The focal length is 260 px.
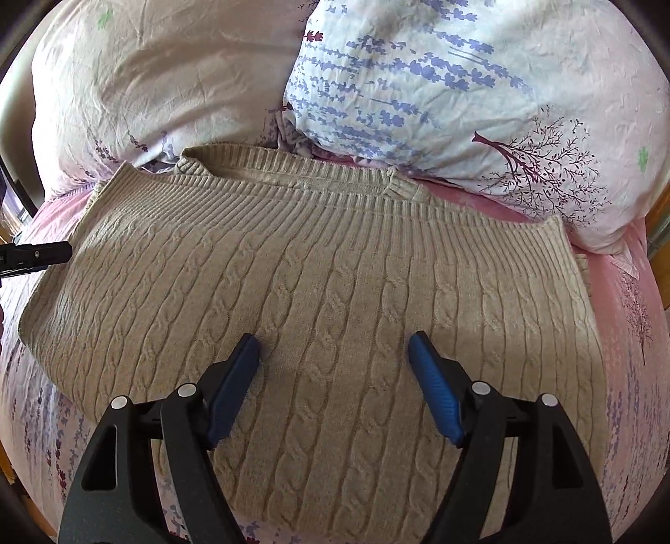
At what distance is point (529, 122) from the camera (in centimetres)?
11.1

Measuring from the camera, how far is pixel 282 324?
0.372 ft

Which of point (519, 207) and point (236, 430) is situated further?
point (519, 207)

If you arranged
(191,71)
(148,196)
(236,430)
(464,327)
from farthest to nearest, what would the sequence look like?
(148,196)
(191,71)
(464,327)
(236,430)

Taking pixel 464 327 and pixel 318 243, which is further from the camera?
pixel 318 243

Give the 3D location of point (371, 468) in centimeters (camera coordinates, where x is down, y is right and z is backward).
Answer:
(7.8, 1.5, -8.0)

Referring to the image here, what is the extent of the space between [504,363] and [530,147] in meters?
0.143

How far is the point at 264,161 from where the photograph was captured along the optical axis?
203 millimetres

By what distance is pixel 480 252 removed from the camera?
14.7cm

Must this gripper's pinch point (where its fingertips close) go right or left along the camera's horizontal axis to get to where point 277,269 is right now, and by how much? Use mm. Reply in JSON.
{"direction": "left", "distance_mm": 31}

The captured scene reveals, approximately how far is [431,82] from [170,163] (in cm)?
24.2

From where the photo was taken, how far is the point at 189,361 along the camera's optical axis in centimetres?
9.9

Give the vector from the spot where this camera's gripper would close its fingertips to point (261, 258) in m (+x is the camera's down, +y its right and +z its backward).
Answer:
(-0.043, -0.040, -0.005)

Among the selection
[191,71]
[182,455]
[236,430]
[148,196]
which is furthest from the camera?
[148,196]

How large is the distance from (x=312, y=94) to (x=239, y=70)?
0.221ft

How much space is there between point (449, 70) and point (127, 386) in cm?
25.0

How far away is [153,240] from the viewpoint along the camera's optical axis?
140 mm

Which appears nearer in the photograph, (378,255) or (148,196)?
(378,255)

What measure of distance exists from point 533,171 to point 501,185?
30 mm

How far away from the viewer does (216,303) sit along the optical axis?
0.117 meters

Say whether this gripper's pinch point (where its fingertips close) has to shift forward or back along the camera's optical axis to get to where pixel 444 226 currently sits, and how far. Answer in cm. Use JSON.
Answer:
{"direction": "forward", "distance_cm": 3.4}

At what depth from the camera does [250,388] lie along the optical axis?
9.7cm

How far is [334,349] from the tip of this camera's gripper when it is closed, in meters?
0.022

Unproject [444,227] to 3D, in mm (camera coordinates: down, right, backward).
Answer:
(-30, 75, -163)

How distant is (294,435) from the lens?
87 millimetres

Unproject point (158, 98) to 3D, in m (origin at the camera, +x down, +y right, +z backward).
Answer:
(-0.146, -0.148, -0.142)

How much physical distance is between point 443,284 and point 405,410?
6.8 centimetres
